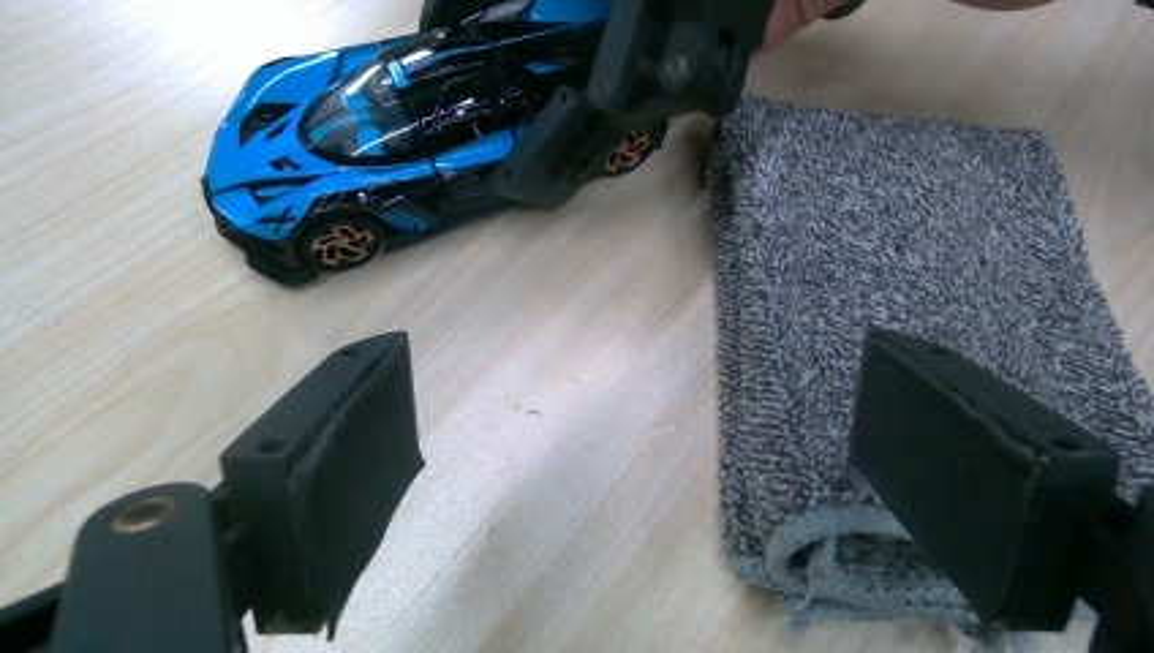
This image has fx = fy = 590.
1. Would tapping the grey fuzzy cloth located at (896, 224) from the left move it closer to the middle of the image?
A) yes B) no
B) no
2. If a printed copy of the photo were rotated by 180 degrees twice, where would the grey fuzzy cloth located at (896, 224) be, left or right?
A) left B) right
B) right
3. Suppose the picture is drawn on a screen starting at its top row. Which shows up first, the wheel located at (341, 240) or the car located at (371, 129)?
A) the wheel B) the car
B) the car
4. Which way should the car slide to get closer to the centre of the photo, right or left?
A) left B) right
B) right
